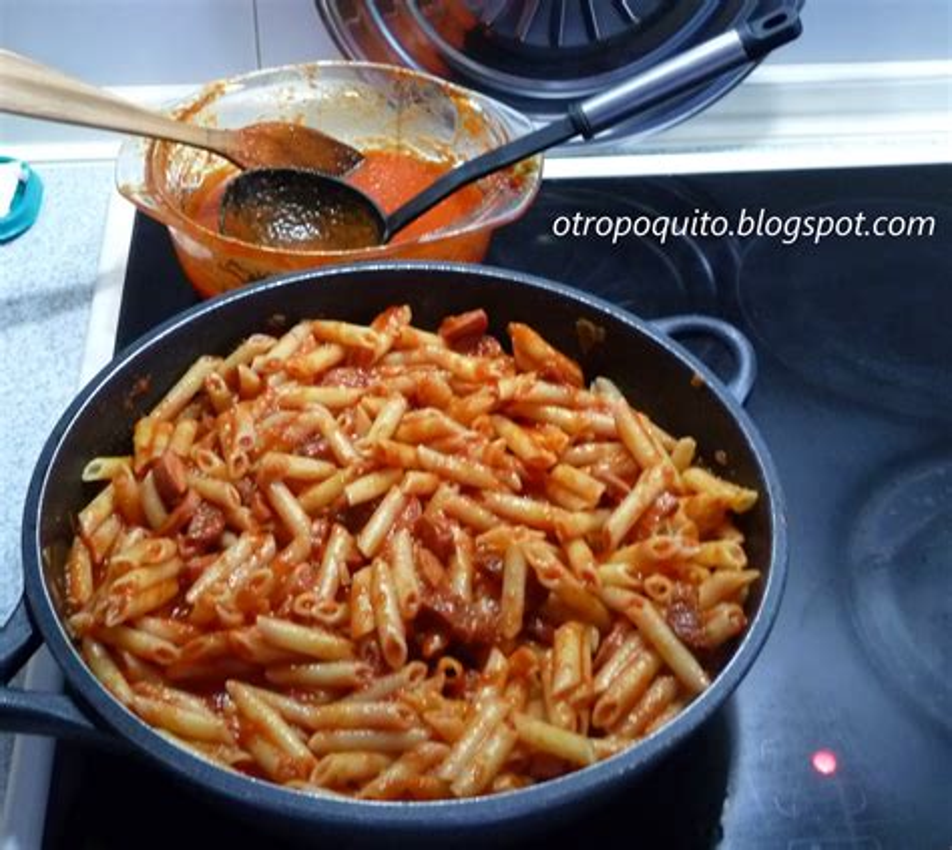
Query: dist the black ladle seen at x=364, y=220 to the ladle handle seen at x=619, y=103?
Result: Around 13.3 centimeters
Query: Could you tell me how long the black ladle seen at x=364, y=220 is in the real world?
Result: Around 28.7 centimeters
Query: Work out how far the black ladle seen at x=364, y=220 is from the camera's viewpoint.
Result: Around 89.0 centimeters
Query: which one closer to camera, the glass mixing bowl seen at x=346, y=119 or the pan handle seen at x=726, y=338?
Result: The pan handle
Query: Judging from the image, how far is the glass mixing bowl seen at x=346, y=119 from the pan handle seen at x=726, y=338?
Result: Around 25.5 centimeters
